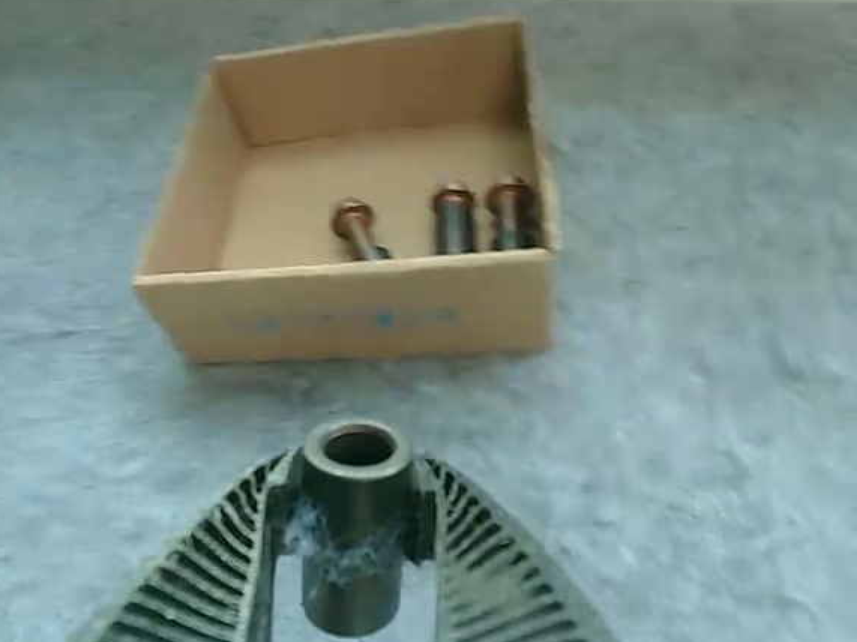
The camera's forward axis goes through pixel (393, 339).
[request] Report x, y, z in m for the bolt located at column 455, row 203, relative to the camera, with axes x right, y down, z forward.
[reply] [0.026, -0.059, 0.291]
